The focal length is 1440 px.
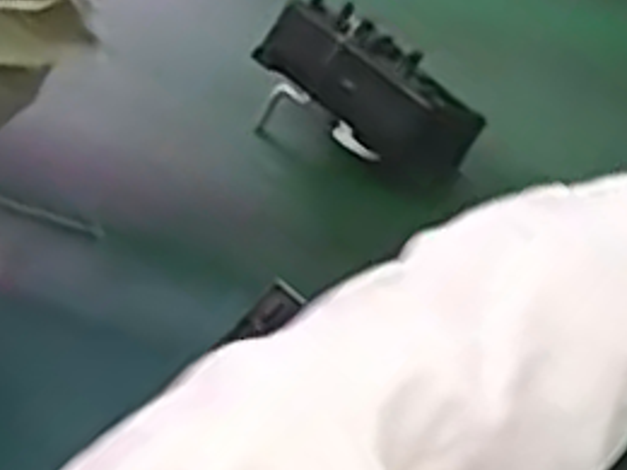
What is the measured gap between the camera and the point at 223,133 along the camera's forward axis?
2.545 ft

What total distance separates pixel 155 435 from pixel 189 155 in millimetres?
400

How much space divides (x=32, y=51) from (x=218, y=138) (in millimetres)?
251

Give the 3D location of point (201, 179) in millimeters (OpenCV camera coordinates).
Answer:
(-59, -29, 774)

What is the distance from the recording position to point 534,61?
3.353 feet

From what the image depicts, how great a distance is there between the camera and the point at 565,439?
0.421 m

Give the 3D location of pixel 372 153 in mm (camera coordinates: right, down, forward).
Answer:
(29, -40, 705)

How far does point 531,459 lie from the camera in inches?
16.37

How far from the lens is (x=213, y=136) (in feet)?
2.541

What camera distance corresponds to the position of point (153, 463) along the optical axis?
0.378 metres

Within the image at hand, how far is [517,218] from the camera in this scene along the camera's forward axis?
45.0cm

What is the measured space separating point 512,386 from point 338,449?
0.056 metres

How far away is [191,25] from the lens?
3.495 feet

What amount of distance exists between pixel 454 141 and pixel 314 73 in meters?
0.077

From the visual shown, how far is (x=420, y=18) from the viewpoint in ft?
3.409

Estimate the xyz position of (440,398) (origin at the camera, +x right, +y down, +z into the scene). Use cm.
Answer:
(3.5, 4.5, 39.6)
